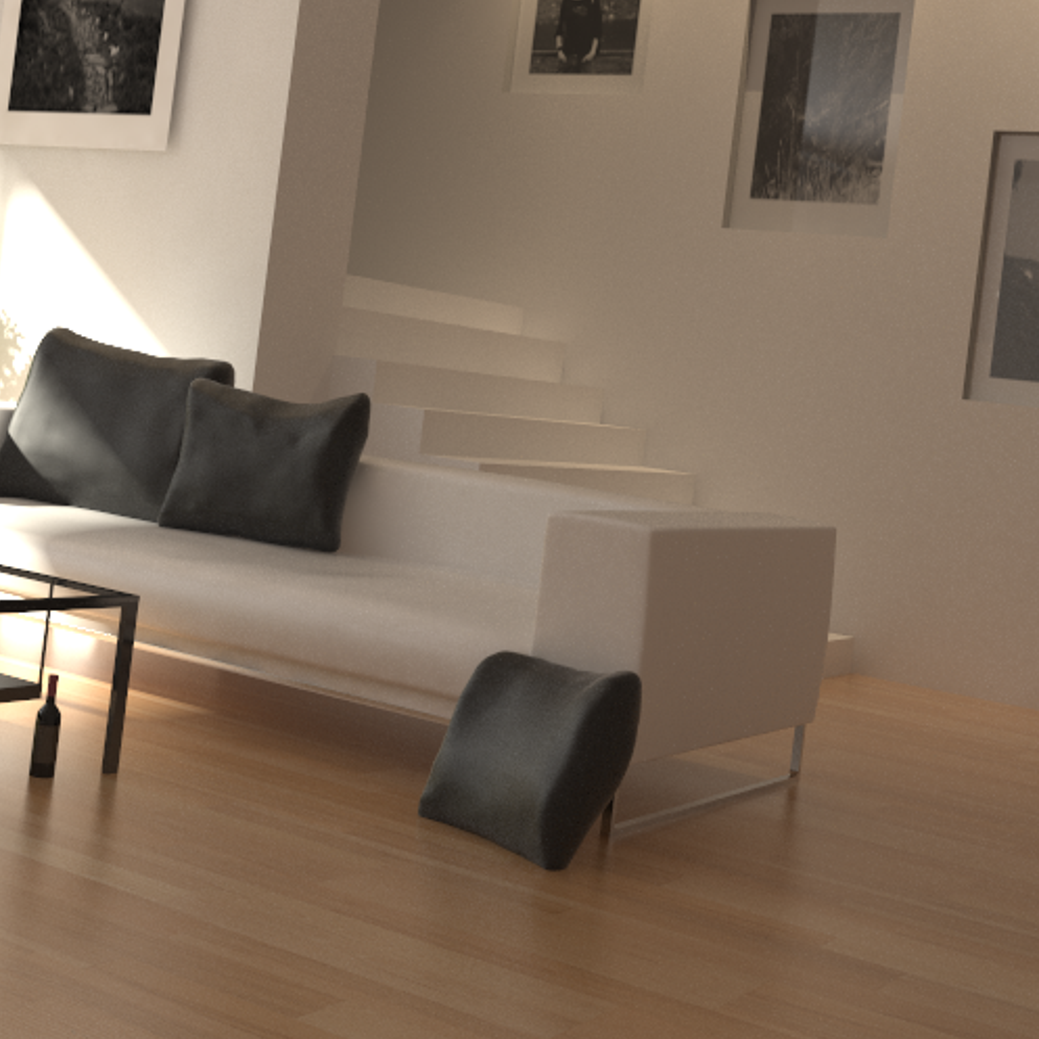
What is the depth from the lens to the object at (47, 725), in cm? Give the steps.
Edge pixels: (54, 674), (42, 778)
Physical size across the view: about 24.2 cm
Size in pixels = sqrt((54 - 42)^2 + (778 - 674)^2) = 105 px
Focal length: about 1850 px
Distance from the camera = focal length * physical size / size in pixels = 1850 * 24.2 / 105 = 426.4 cm
